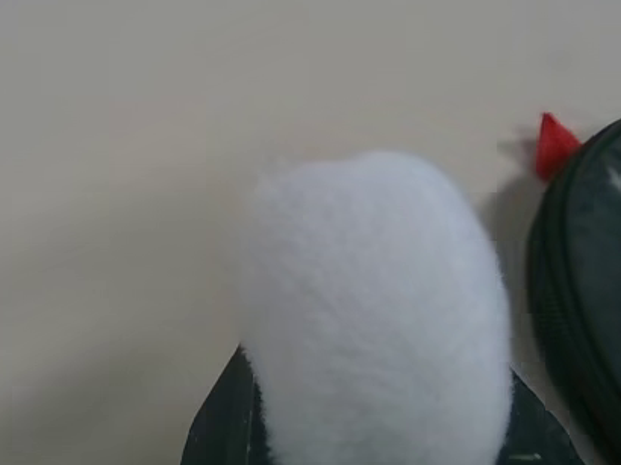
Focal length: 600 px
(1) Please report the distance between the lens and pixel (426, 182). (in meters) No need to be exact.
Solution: 0.07 m
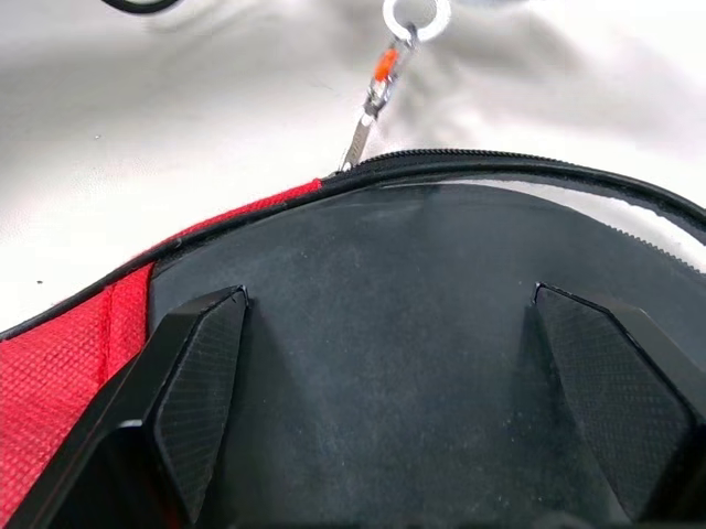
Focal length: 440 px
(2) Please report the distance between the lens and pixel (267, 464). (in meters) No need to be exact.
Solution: 0.09 m
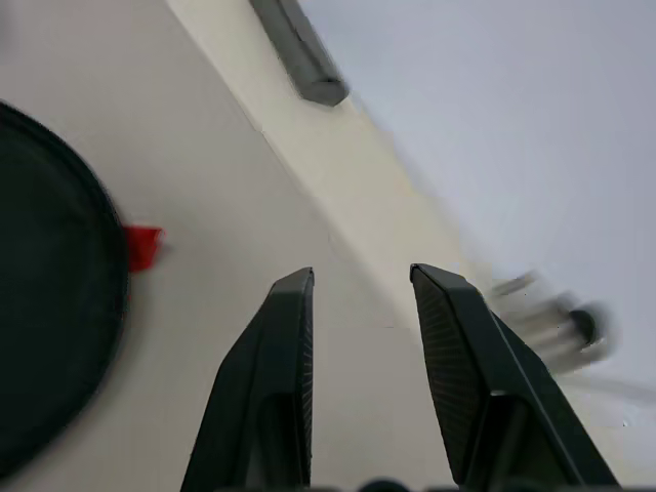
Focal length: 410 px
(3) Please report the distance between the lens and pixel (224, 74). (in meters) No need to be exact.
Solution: 0.40 m
